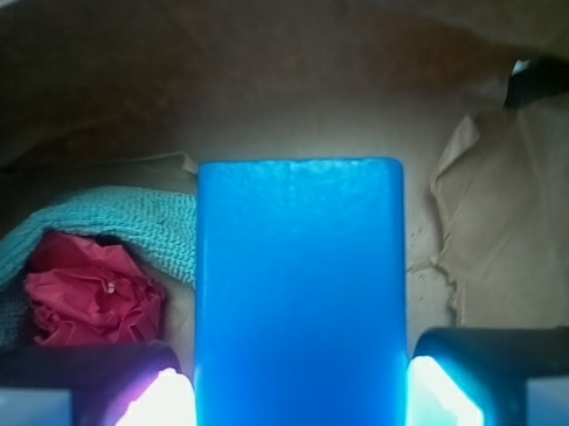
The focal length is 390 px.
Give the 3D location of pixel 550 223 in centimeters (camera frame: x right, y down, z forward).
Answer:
(12.0, 0.4, 16.9)

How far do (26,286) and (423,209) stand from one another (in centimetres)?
16.4

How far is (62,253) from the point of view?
13.3 centimetres

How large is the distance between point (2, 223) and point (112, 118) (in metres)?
0.068

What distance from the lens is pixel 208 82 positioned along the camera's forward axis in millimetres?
169

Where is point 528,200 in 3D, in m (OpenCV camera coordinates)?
(0.111, -0.006, 0.173)

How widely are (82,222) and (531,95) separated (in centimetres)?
19.7

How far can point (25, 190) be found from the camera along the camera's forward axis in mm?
172

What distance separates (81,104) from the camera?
157mm

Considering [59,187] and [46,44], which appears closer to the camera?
[46,44]

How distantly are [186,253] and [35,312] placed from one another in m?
0.057

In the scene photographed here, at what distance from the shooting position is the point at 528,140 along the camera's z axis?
17.6 centimetres

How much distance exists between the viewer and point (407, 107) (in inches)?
7.23

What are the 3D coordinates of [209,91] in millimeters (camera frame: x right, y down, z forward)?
(-33, -54, 172)

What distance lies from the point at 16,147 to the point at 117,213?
0.212 ft

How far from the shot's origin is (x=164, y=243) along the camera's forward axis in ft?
0.450

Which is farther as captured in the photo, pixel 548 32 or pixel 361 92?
pixel 361 92

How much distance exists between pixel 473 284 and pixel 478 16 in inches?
4.20

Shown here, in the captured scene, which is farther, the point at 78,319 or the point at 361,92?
the point at 361,92

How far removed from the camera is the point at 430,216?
17.6 centimetres

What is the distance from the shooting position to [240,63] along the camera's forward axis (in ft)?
0.539
